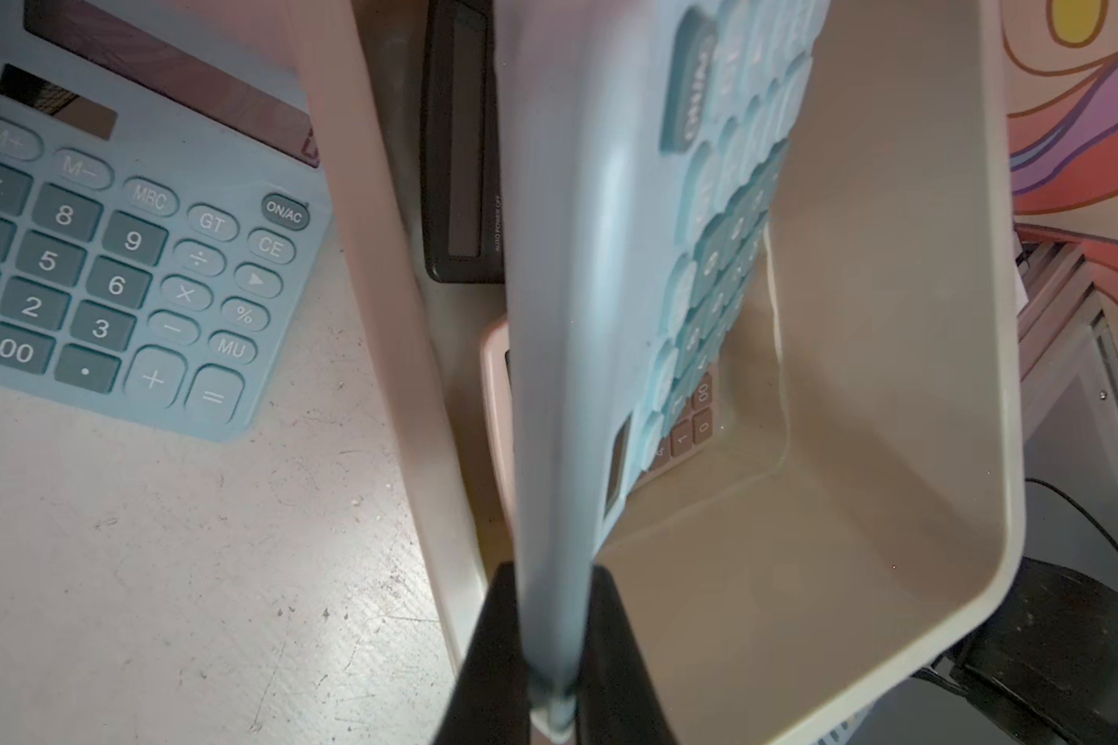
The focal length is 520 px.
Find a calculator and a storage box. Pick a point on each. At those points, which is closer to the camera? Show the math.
Calculator: pixel (126, 213), depth ≈ 19.2 cm
Storage box: pixel (805, 563), depth ≈ 22.6 cm
Comparison: 19.2 < 22.6
Answer: calculator
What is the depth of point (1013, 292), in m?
0.197
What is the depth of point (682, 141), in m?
0.067
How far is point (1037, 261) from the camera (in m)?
0.460
